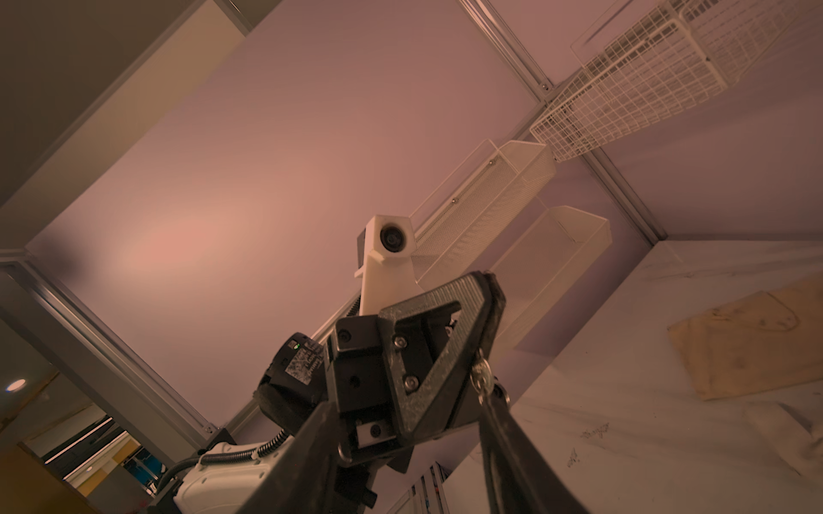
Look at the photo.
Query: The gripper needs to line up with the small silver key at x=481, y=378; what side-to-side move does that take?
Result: 1.3 inches right
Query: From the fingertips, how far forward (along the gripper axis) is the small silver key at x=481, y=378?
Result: 1.0 inches
